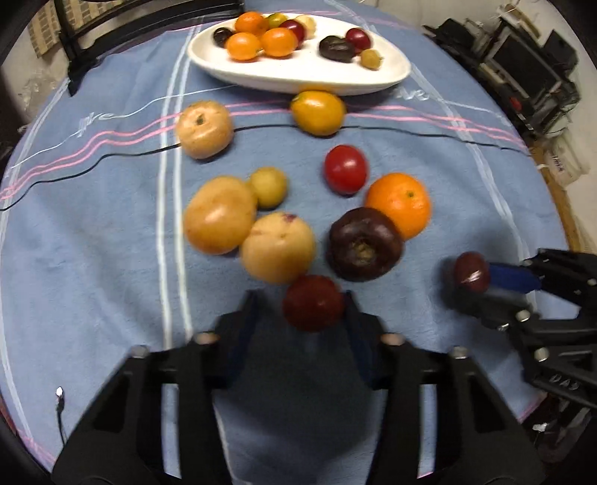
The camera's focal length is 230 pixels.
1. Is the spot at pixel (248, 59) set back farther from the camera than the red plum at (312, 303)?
Yes
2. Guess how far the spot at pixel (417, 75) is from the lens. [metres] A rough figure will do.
0.23 metres
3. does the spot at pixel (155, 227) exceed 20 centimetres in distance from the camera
No
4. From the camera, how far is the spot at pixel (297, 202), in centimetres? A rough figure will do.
15 centimetres
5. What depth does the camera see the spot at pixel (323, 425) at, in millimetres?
100 millimetres
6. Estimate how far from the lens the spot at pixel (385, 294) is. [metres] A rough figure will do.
0.13 metres
